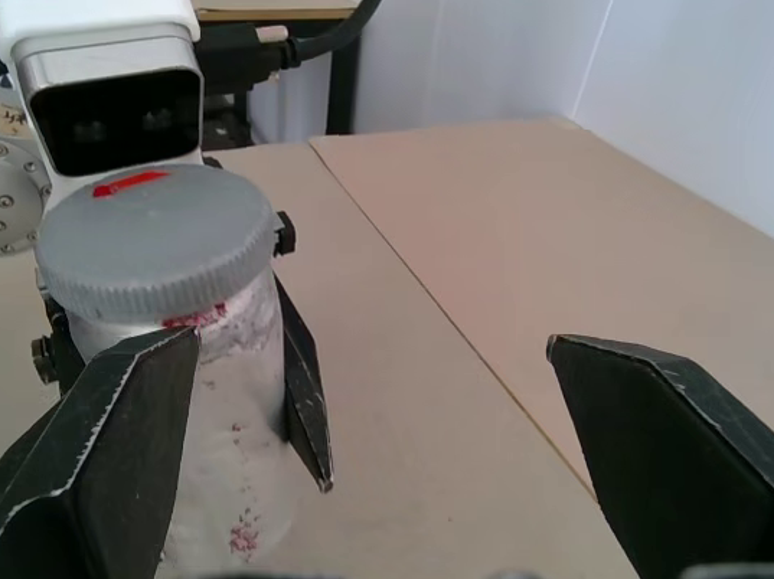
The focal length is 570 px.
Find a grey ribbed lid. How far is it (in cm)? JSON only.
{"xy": [154, 248], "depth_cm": 11.1}
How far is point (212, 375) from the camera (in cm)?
12.1
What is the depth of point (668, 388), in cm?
7.1
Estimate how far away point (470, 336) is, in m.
0.426
